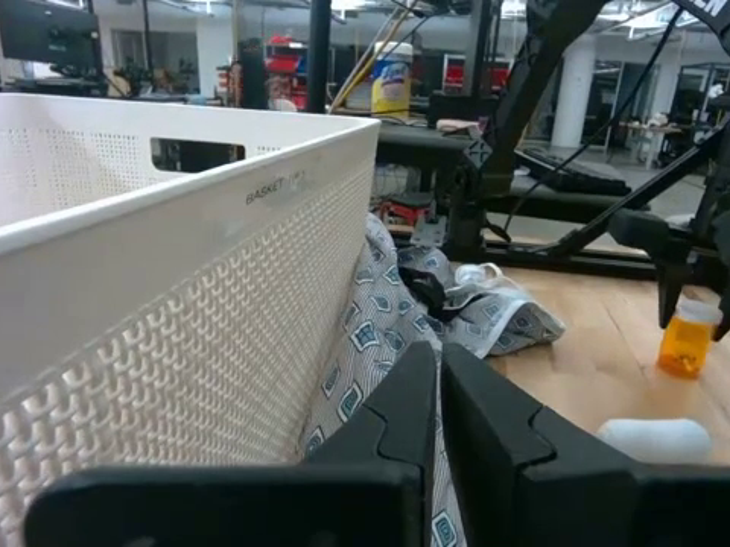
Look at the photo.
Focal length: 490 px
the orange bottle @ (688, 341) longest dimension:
77 mm
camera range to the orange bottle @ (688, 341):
470 mm
